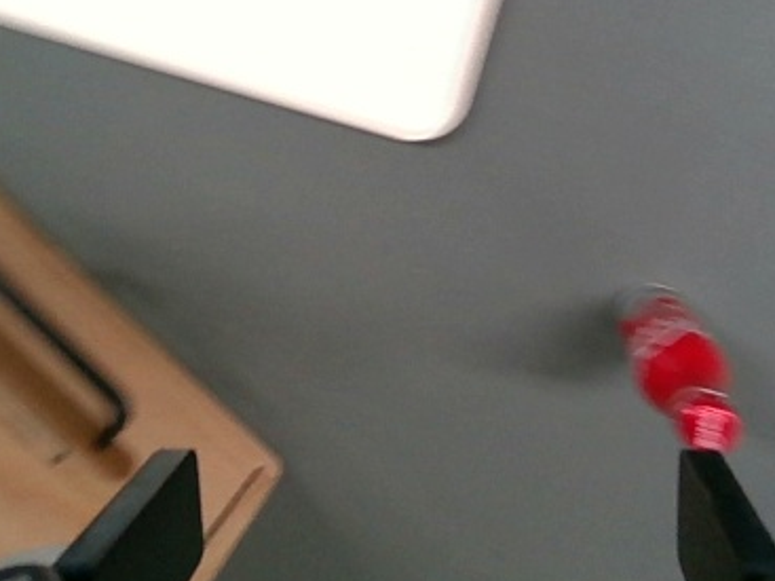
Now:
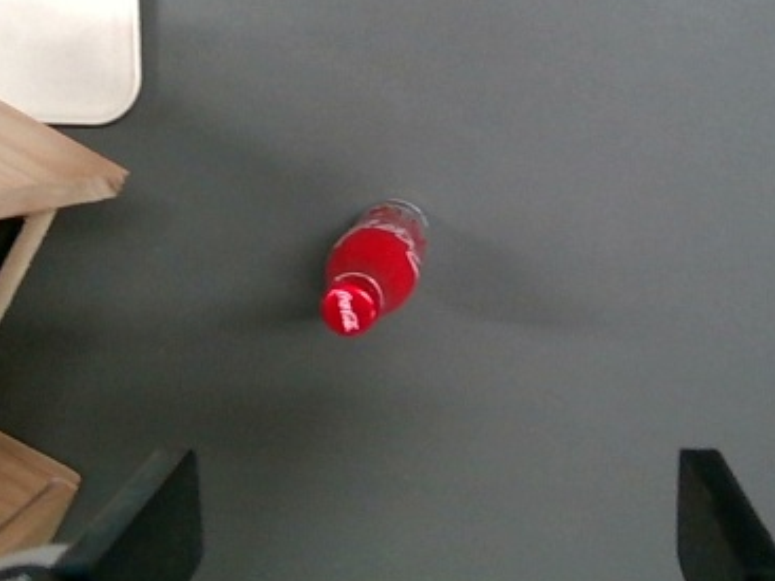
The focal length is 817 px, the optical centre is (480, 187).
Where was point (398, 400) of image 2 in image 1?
[609, 474]
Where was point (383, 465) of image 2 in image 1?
[575, 531]
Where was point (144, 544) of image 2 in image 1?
on the gripper
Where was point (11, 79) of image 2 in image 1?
[332, 74]
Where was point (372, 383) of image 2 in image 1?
[590, 452]
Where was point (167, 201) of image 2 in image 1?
[447, 230]
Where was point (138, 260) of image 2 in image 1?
[401, 278]
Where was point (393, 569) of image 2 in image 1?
out of view
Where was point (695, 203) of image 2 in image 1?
out of view
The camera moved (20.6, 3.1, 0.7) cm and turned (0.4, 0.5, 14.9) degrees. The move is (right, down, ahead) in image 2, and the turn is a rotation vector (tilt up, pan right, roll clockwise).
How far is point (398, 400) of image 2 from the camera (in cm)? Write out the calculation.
Match in image 1: (609, 474)
Lens distortion: small
Corrected for the turn = (609, 474) rotated by (-0.4, -0.5, -14.9) degrees = (672, 438)
Parallax in x = 672 − 398 = 274 px
Pixels from centre = 672 − 480 = 192 px
Depth = (focal length × move right − pixels from centre × move ahead) ÷ parallax = (817 × 20.6 − 192 × 0.7) ÷ 274 = (16830.2 − 134.4) ÷ 274 = 16695.8 ÷ 274 = 60.9 cm
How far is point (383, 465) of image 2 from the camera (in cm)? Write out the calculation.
Match in image 1: (575, 531)
Lens distortion: small
Corrected for the turn = (575, 531) rotated by (-0.4, -0.5, -14.9) degrees = (654, 502)
Parallax in x = 654 − 383 = 271 px
Pixels from centre = 654 − 480 = 174 px
Depth = (focal length × move right − pixels from centre × move ahead) ÷ parallax = (817 × 20.6 − 174 × 0.7) ÷ 271 = (16830.2 − 121.8) ÷ 271 = 16708.4 ÷ 271 = 61.7 cm
